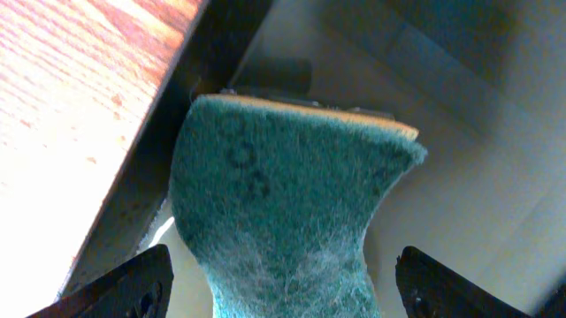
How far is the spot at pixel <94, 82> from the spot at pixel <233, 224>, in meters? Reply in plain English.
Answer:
The actual distance between the spot at pixel <94, 82> and the spot at pixel <233, 224> is close to 0.071 m.
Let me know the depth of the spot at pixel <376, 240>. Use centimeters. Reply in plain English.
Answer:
The estimated depth of the spot at pixel <376, 240> from the camera is 12.1 cm.
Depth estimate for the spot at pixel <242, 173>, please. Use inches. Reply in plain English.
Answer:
The spot at pixel <242, 173> lies at roughly 3.2 in from the camera.
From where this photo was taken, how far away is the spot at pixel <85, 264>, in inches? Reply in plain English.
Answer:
Seen from the camera, the spot at pixel <85, 264> lies at a depth of 3.1 in.
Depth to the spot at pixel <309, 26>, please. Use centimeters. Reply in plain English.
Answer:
From the viewpoint of this photo, the spot at pixel <309, 26> is 9.9 cm away.
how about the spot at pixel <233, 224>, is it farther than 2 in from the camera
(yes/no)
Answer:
Yes.
